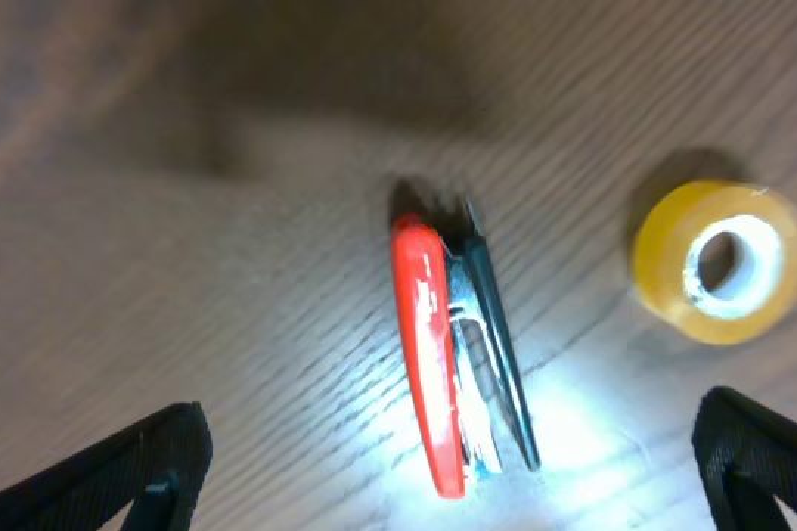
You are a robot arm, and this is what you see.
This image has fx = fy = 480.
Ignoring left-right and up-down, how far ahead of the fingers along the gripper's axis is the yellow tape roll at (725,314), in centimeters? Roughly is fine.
7 centimeters
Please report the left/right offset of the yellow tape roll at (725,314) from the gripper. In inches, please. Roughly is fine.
4 inches to the right
